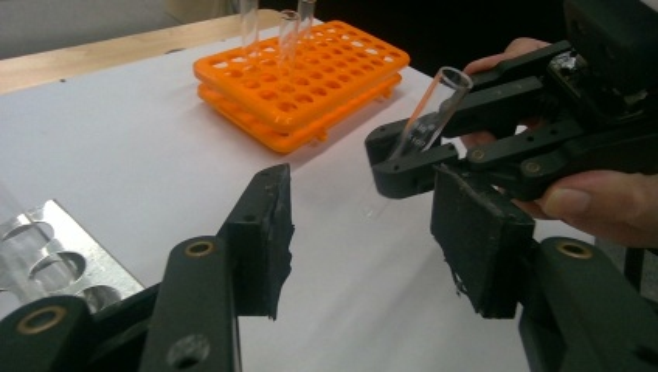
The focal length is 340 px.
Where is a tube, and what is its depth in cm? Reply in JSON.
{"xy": [450, 86], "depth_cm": 13.8}
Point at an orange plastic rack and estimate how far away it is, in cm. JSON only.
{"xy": [284, 106], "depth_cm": 30.0}
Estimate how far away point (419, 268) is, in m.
0.260
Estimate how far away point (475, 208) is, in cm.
7.8
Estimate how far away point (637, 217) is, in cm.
14.4
